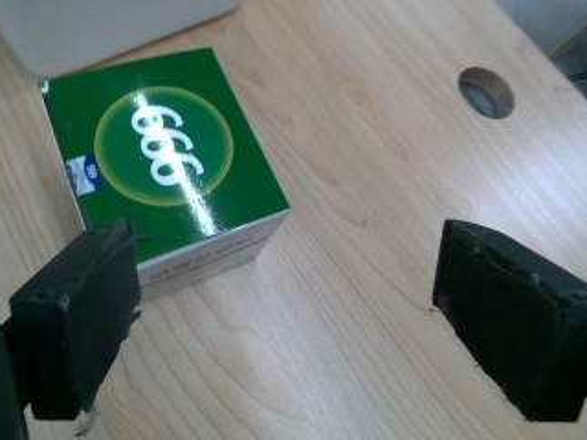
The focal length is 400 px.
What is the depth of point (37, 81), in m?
0.239
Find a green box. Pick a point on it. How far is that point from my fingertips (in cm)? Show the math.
Where the fingertips would meet: pixel (285, 243), depth ≈ 11.2 cm
Green box: pixel (167, 165), depth ≈ 15.5 cm
Forward = object depth - fingertip depth = 15.5 - 11.2 = 4.3 cm
Right of the fingertips ≈ -4.2 cm
Down from the fingertips ≈ -2.7 cm
Distance = sqrt(forward^2 + right^2 + down^2) = sqrt(4.3^2 + (-4.2)^2 + (-2.7)^2) = 6.6 cm
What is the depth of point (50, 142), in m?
0.228
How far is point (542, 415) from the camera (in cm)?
6.8
